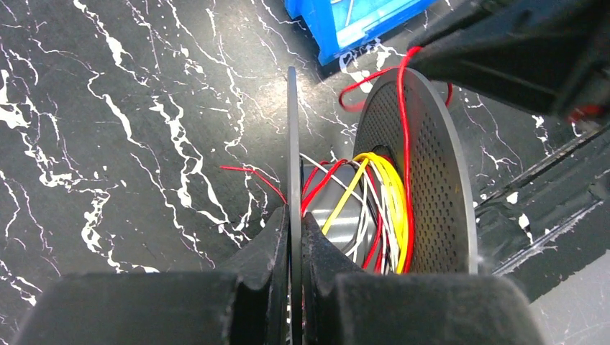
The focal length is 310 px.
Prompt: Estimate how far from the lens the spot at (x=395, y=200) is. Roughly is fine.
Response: The spot at (x=395, y=200) sits about 16 cm away.

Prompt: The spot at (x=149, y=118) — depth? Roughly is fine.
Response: Somewhere near 31 cm.

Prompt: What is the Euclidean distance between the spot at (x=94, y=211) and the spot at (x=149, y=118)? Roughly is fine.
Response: I get 11 cm.

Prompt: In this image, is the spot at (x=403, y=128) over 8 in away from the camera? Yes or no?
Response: no

